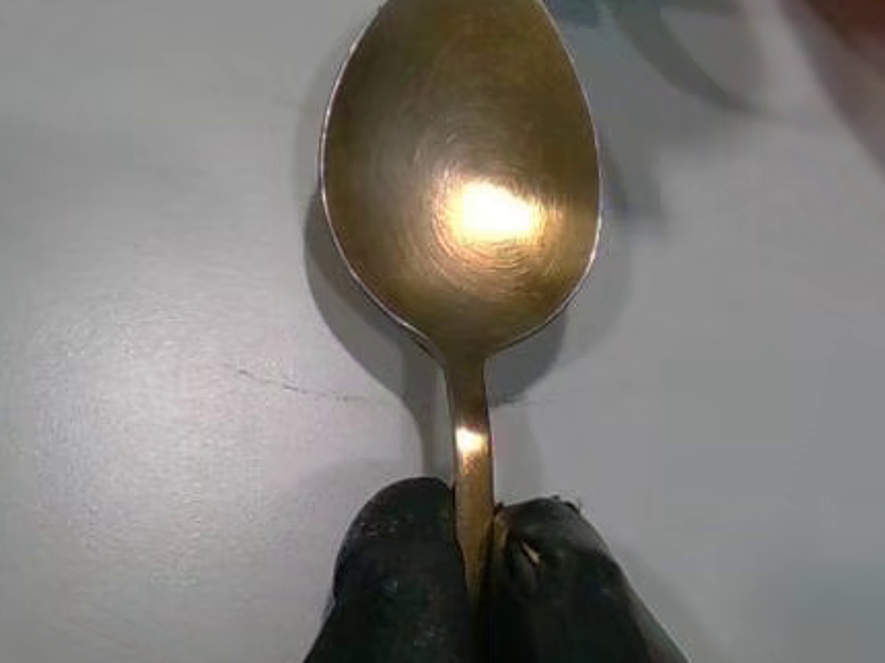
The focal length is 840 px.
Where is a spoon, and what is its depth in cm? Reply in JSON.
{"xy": [459, 149], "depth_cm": 11.0}
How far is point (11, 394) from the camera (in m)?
0.105
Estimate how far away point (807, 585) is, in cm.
11.8
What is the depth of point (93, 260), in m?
0.113
